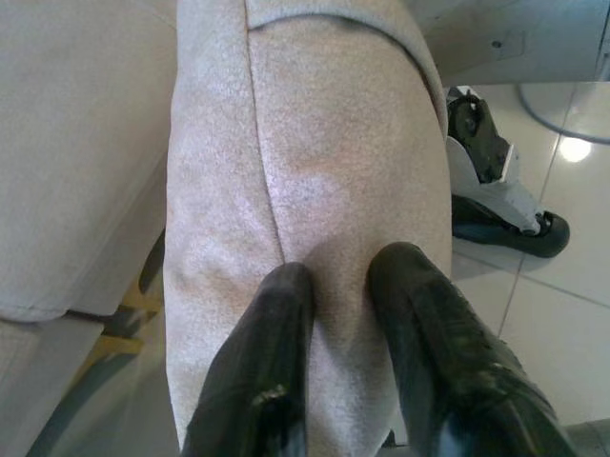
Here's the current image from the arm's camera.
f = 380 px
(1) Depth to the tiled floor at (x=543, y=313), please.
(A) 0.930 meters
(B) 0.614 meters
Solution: B
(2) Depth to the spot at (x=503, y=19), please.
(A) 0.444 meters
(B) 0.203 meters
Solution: B
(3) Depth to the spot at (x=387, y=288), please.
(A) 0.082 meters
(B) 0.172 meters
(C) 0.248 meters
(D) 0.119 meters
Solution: A
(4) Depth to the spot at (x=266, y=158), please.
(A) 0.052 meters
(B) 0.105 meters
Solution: B
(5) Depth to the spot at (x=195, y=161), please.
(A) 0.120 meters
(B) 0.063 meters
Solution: A
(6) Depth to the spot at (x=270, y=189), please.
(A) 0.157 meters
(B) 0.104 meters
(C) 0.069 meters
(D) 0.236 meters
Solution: B
